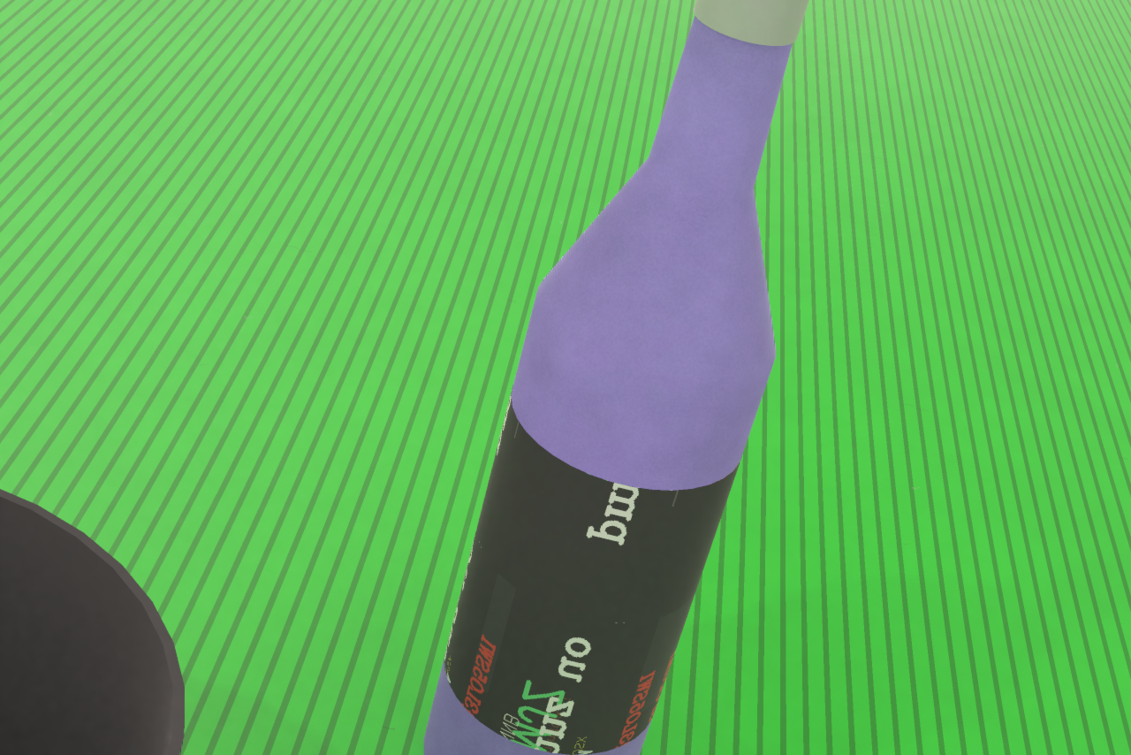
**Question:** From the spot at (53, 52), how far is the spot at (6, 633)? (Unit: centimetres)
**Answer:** about 59.8 cm

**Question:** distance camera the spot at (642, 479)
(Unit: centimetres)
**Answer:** about 52.0 cm

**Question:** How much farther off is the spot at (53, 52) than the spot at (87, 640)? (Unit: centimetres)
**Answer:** about 53.4 cm

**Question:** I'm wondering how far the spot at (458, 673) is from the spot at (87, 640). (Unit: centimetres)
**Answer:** about 13.2 cm

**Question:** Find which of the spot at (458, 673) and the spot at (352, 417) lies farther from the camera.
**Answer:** the spot at (352, 417)

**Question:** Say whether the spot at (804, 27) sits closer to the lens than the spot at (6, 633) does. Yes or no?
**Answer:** no

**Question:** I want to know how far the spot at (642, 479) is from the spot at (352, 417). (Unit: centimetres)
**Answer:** about 29.4 cm

